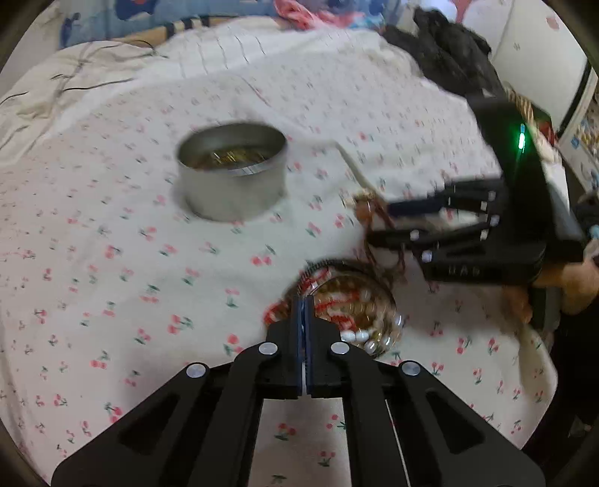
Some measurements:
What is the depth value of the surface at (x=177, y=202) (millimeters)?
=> 191 mm or so.
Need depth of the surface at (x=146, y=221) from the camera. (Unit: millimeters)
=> That's 172 mm.
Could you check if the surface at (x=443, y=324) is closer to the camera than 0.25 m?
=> yes
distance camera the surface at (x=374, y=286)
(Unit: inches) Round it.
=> It's roughly 7 in from the lens.
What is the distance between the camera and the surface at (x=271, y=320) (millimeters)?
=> It's roughly 149 mm from the lens.
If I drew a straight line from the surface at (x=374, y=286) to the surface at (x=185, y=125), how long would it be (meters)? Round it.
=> My estimate is 0.31 m.
